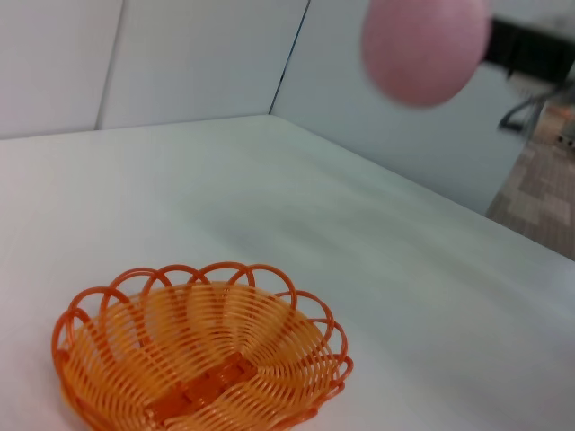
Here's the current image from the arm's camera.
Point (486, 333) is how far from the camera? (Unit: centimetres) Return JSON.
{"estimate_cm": 48.2}
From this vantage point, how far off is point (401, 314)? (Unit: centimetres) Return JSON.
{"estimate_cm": 45.6}
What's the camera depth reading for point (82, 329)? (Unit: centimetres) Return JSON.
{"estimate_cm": 26.5}
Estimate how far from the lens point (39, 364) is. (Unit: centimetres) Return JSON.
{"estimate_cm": 27.9}
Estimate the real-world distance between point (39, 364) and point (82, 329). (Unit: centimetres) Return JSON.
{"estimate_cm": 3.5}
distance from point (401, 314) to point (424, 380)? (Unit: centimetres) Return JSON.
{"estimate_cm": 7.8}
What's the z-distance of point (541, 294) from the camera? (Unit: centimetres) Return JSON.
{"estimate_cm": 61.0}
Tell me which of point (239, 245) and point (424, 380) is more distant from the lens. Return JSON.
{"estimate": "point (239, 245)"}
